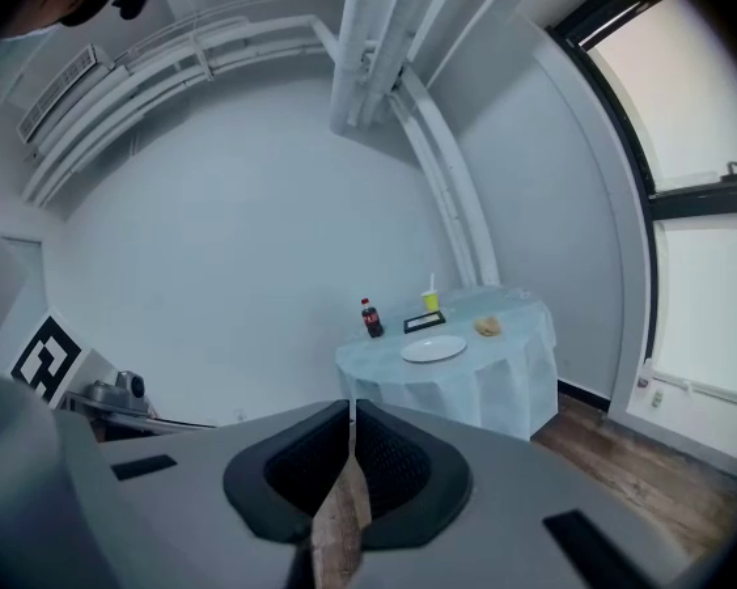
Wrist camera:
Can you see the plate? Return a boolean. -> true
